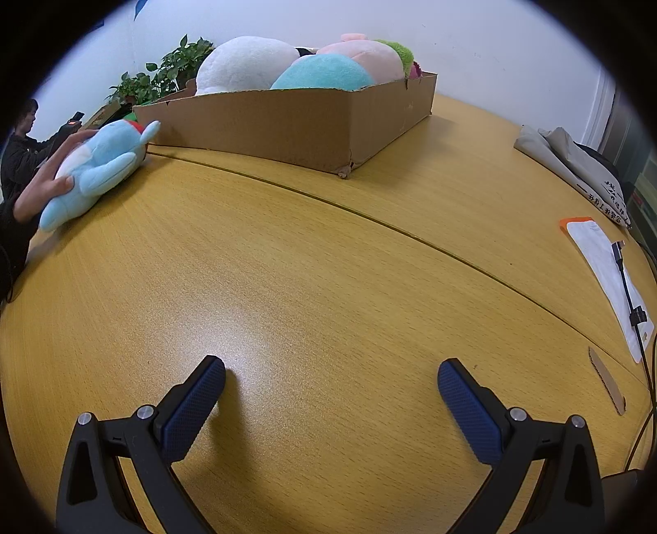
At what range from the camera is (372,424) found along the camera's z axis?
0.098m

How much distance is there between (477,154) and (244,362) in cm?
34.7

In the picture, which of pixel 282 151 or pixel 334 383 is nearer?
pixel 334 383

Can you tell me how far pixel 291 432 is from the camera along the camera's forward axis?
96mm

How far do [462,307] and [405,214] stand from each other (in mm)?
83

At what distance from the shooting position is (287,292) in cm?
13.9

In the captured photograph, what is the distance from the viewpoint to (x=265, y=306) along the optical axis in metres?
0.134

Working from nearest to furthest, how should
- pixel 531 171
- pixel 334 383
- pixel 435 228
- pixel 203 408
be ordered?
1. pixel 203 408
2. pixel 334 383
3. pixel 435 228
4. pixel 531 171

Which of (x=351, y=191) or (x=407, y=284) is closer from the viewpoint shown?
(x=407, y=284)

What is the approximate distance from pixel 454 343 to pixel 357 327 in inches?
2.09

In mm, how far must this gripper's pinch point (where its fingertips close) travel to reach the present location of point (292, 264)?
57

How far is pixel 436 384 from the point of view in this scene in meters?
0.108

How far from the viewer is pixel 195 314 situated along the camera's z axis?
13.0 centimetres

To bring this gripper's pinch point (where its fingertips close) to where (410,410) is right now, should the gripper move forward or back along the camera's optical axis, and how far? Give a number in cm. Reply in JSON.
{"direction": "back", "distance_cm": 2.8}

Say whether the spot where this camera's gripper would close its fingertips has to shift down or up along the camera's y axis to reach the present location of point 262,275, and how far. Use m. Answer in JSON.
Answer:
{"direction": "up", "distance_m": 0.041}

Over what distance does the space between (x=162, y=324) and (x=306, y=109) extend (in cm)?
18.6

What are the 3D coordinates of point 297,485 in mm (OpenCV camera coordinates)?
(-14, 85, 81)

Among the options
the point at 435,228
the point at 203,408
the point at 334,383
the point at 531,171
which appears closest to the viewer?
the point at 203,408

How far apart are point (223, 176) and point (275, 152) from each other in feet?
0.184

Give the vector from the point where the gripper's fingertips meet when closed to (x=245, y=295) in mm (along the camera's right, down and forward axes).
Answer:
(-49, -29, 9)

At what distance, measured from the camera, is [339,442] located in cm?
9.4

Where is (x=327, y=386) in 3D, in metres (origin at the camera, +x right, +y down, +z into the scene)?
(-0.002, 0.047, 0.109)

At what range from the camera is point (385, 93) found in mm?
184

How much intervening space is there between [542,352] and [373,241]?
0.135 metres

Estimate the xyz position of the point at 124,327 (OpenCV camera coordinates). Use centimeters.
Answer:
(-13.3, 2.9, 12.2)

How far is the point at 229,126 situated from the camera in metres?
0.213

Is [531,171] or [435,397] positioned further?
[531,171]
